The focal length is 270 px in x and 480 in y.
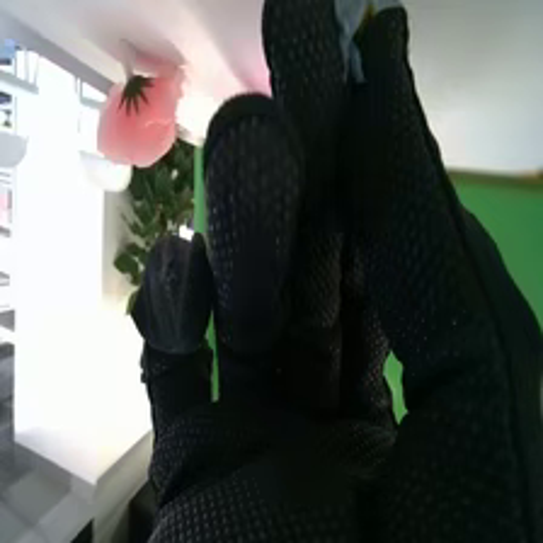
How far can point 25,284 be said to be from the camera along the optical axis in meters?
2.635

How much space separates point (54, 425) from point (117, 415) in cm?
56.3

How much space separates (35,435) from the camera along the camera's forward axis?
2683 millimetres

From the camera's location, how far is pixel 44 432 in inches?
104.88

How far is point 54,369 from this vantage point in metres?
2.622

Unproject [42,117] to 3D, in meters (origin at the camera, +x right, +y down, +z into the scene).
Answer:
(-2.153, -0.794, 2.523)

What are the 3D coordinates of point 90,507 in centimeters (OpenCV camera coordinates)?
(-172.1, 126.2, 255.0)

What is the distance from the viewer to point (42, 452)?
267.6 centimetres

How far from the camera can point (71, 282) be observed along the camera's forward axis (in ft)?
8.387

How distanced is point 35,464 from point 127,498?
2.879ft

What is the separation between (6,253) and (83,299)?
92.9 cm

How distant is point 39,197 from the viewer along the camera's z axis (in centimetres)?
256.6

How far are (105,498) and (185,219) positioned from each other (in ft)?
5.661

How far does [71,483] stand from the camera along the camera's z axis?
2626 mm

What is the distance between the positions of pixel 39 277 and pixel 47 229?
0.280 metres

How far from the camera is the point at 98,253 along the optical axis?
250.4cm

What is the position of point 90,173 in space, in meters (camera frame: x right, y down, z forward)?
(-1.663, -0.491, 2.467)

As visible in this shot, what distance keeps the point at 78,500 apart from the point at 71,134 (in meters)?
1.934
